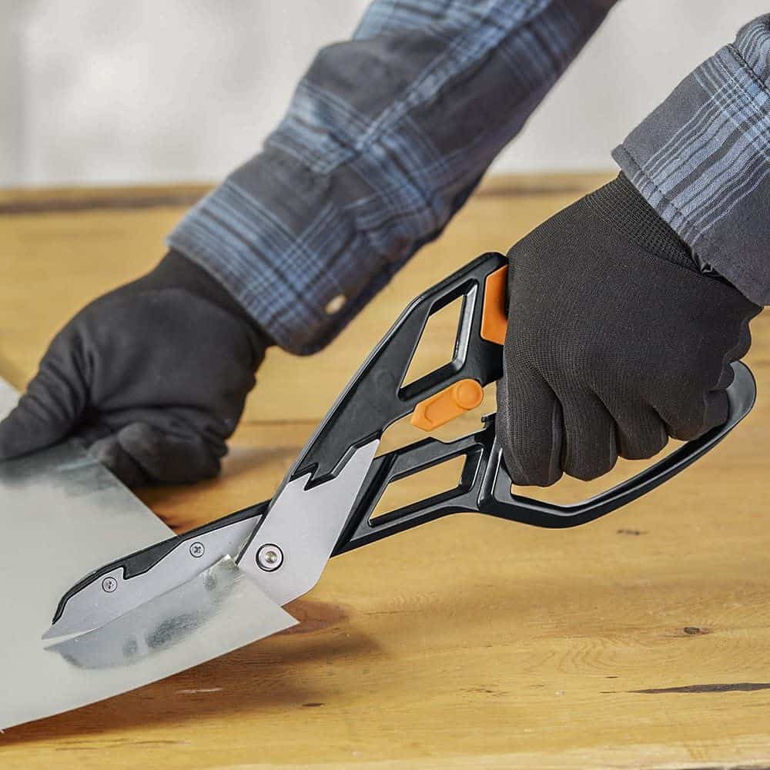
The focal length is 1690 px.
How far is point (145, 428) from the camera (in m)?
0.859
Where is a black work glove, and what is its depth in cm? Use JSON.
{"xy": [612, 340], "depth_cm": 67.2}
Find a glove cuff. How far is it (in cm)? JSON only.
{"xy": [204, 290], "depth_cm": 91.3}
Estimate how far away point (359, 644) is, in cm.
71.7
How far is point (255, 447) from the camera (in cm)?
93.1
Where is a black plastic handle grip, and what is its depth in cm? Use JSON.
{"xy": [498, 483], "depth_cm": 71.3}
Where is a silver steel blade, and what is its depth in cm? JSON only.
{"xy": [147, 583], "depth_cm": 68.5}
